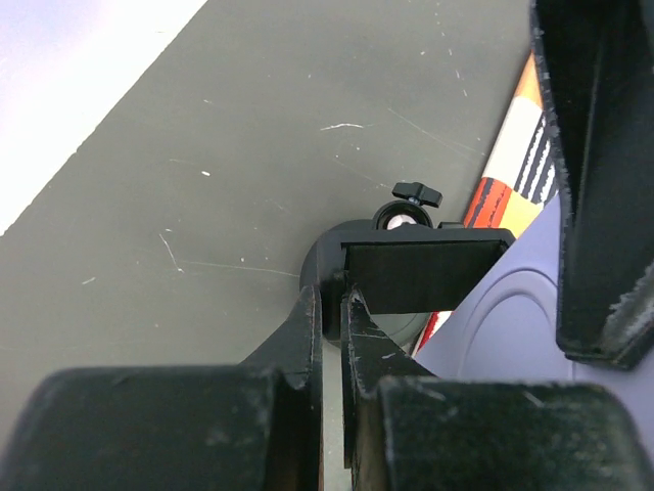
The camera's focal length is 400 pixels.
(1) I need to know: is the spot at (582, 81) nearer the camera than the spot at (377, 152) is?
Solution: yes
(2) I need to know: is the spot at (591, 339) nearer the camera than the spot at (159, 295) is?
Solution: yes
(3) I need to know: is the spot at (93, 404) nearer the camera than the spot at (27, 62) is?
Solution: yes
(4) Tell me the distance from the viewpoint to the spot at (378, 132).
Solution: 38.3 cm
